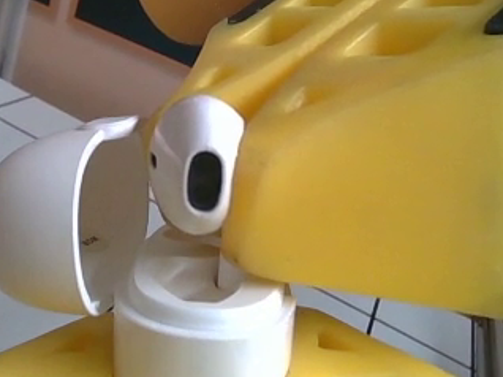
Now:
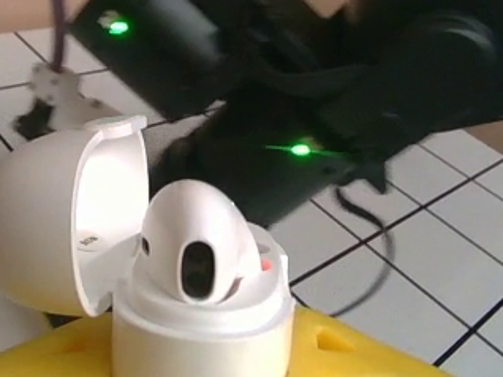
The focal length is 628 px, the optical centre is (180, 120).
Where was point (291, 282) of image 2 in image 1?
out of view
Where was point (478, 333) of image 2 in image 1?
out of view
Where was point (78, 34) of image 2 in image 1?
moved
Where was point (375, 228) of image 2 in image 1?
hidden
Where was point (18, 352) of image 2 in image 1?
on the gripper
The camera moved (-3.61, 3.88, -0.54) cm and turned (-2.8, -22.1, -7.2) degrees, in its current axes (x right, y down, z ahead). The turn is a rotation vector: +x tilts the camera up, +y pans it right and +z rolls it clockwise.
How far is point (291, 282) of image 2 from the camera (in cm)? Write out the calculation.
In image 1: out of view, so can't triangulate
Depth by eye ≈ 44.7 cm
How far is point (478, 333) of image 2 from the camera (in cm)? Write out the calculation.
In image 1: out of view, so can't triangulate
Depth by eye ≈ 44.8 cm
